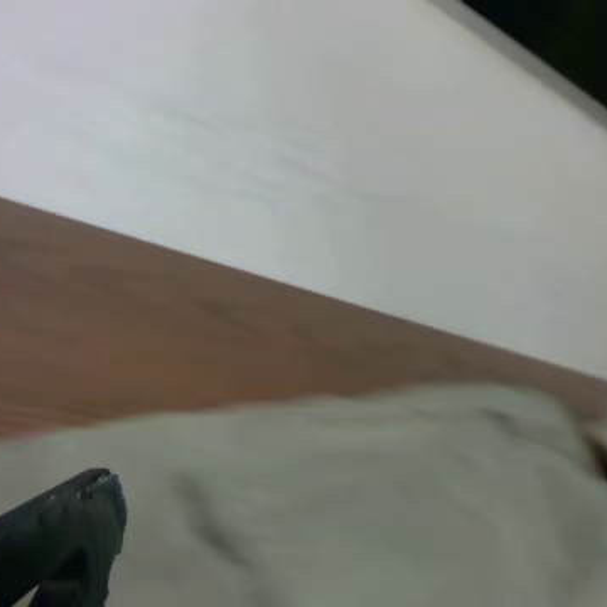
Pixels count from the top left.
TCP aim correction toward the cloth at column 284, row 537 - left: 56 millimeters and down: 181 millimeters
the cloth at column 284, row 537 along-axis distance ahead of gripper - 149 millimeters
